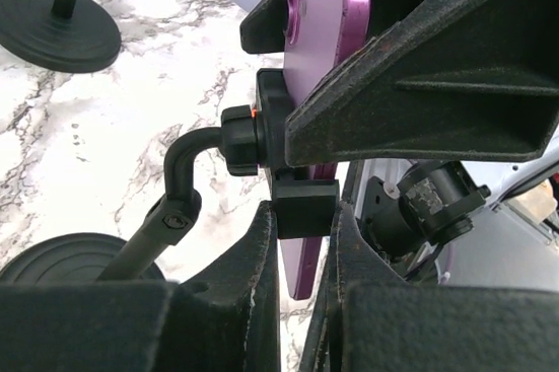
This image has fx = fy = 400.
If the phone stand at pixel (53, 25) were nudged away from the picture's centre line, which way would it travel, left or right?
left
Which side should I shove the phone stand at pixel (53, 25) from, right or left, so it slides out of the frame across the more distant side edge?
left
